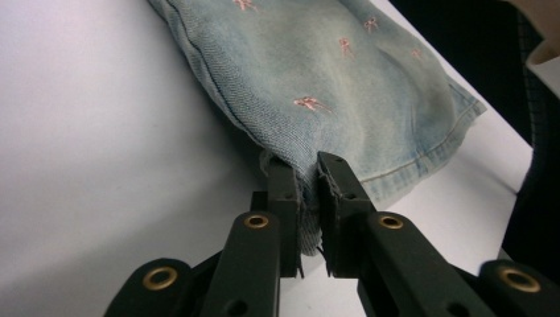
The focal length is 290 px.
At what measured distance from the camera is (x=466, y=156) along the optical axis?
12.30 inches

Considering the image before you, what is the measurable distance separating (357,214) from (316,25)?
18.3cm

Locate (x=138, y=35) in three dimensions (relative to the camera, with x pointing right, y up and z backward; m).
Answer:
(-0.084, 0.073, -0.169)

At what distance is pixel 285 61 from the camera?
17.9cm

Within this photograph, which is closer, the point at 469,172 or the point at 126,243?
the point at 126,243

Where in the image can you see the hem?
[304, 198]

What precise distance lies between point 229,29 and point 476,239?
0.805 ft

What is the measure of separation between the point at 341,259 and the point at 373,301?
0.015 metres

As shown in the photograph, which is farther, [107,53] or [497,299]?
[107,53]

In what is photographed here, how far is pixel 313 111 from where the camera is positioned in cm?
15.5

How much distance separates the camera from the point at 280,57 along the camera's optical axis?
179mm

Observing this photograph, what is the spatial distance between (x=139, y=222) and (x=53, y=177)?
35 mm

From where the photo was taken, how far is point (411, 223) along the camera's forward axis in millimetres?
71

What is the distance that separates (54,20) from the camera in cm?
14.5

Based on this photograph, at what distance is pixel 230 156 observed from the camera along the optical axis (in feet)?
0.503

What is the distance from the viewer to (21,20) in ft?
0.447

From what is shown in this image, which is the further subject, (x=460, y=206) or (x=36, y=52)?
(x=460, y=206)

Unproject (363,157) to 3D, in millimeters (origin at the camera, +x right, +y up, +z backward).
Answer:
(54, 1, -184)
